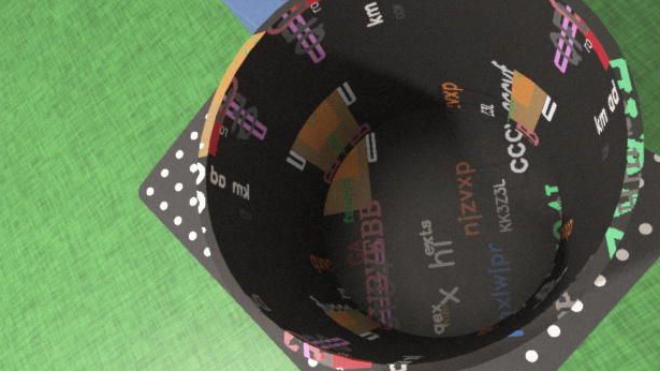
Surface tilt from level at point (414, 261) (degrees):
0
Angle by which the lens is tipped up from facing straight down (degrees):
25
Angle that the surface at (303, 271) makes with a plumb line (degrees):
4
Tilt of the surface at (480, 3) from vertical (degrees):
1
